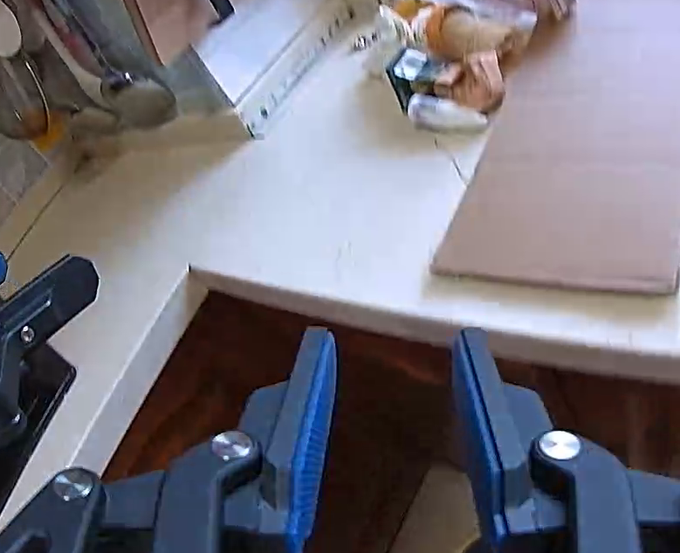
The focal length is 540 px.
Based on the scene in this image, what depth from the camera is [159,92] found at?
0.63 metres

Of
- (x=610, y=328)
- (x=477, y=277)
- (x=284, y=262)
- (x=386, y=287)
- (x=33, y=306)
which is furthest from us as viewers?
(x=284, y=262)

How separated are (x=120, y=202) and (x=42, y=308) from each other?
0.61 m

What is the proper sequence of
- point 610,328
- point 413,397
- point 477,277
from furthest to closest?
point 413,397, point 477,277, point 610,328

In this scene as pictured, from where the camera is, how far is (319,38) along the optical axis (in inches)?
26.59

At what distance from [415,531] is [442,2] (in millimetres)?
929

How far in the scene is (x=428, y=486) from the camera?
101.4 cm

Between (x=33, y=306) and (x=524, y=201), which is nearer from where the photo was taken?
(x=33, y=306)

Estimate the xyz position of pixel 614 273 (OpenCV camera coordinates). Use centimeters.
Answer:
(16.0, 0.2, 28.4)

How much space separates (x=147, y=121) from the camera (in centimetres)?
69.2

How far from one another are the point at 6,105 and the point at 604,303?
2.533 feet

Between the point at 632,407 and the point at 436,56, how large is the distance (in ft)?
1.22

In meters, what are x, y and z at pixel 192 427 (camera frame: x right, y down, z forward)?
(-0.168, 0.173, 0.575)

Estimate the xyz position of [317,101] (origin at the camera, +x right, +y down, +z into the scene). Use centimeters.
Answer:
(-2.8, -20.2, 59.8)

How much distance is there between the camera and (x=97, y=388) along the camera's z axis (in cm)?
48.5

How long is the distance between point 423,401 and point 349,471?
321mm

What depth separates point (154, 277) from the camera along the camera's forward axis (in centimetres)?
54.7

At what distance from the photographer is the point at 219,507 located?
0.07 m

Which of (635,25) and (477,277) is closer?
(477,277)

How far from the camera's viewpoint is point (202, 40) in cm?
55.6

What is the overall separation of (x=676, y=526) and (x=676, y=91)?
381 mm

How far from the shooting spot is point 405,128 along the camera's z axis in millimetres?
483

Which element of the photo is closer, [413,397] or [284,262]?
[284,262]
